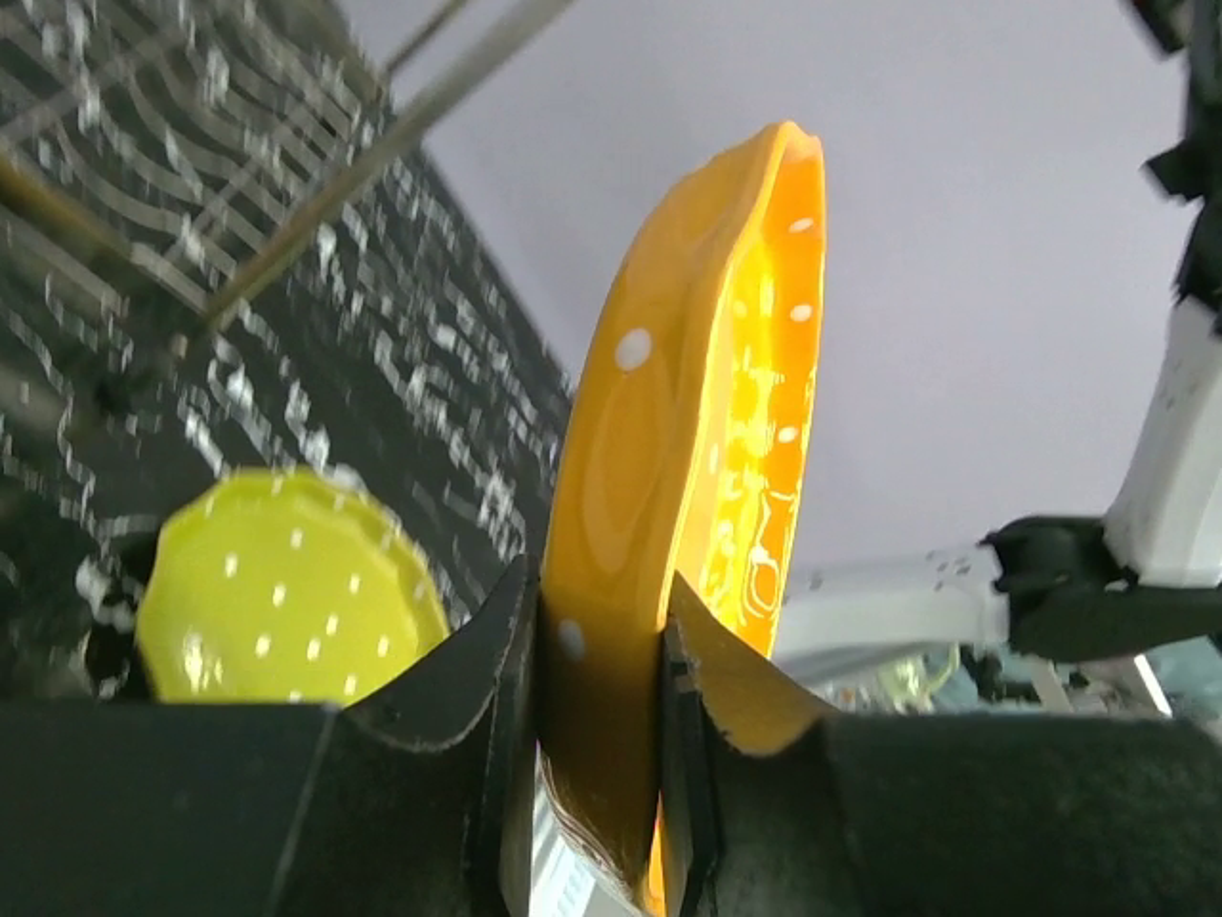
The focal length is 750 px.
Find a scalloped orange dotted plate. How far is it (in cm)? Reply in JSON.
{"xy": [690, 428], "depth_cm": 11.2}
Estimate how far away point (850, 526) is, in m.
0.88
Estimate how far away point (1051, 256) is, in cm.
72.1
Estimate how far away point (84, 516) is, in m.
0.36
